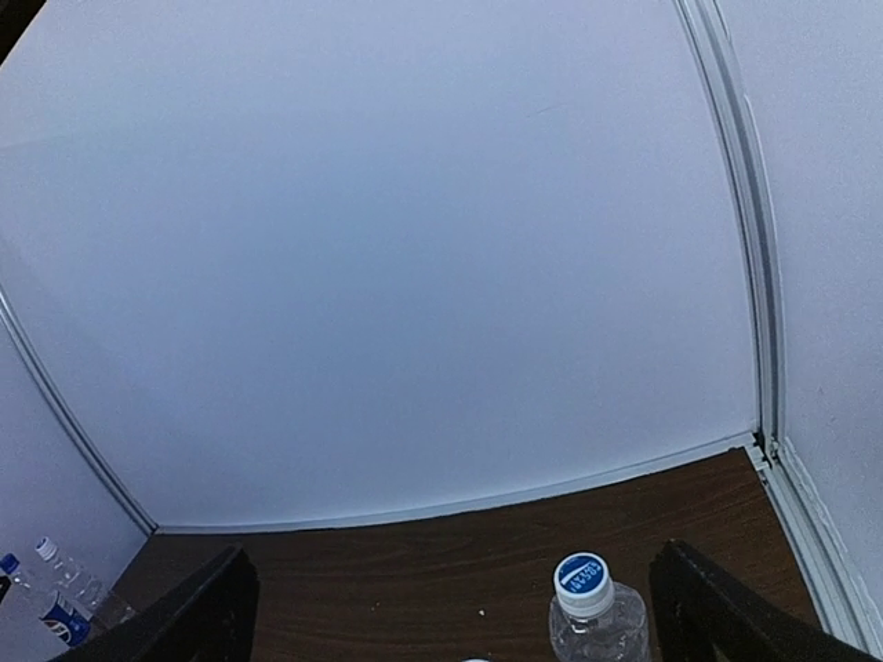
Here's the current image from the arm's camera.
Facing the lens head-on, would the bottle seen at column 596, row 614 be off to your left or right?

left

Laying a cloth over one half of the frame, right or left, which half leaves the bottle seen at column 596, row 614 uncovered?

left

